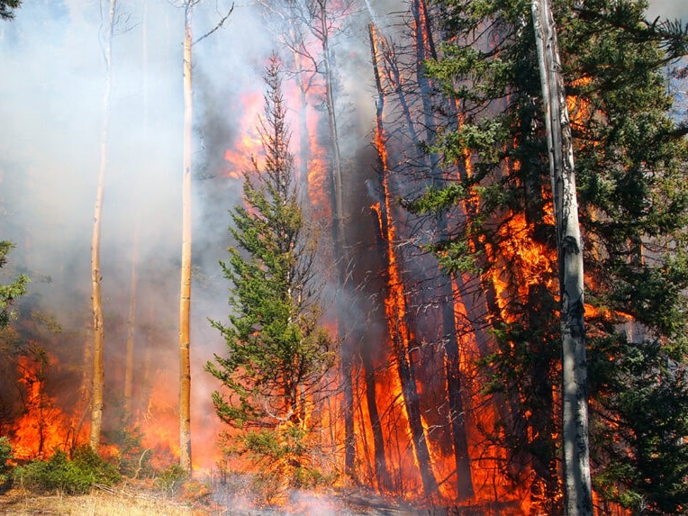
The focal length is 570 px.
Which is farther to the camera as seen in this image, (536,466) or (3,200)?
(3,200)

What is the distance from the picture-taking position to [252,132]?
1098 inches

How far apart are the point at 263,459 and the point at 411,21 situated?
15510 millimetres

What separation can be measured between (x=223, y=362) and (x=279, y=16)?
59.6 ft

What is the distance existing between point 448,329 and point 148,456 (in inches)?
368

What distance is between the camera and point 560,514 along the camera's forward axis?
32.3 feet

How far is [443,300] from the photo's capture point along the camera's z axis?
13.2m

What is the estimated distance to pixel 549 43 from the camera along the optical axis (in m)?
8.72

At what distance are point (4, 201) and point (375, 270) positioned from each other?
58.6 feet

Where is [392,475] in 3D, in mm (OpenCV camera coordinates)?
(1554, 7062, 18628)

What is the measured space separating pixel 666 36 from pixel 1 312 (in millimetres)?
8967

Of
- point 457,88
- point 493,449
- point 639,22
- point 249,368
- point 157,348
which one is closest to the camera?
point 639,22

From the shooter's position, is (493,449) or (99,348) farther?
(493,449)

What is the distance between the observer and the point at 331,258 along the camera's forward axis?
21593mm

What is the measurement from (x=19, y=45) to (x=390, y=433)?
2430cm

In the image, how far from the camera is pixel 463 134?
977cm

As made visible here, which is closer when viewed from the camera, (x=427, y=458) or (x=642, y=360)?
(x=642, y=360)

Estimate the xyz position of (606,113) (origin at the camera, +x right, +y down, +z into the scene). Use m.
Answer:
(4.65, -2.56, 10.33)

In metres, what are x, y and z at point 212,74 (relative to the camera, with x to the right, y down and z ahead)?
(-6.65, -9.24, 28.44)

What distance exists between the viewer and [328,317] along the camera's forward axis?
838 inches

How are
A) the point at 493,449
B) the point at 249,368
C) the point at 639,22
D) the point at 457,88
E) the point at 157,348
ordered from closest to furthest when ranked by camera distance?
the point at 639,22, the point at 457,88, the point at 249,368, the point at 493,449, the point at 157,348

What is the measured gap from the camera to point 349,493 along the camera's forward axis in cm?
1577

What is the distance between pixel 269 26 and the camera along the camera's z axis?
2674cm
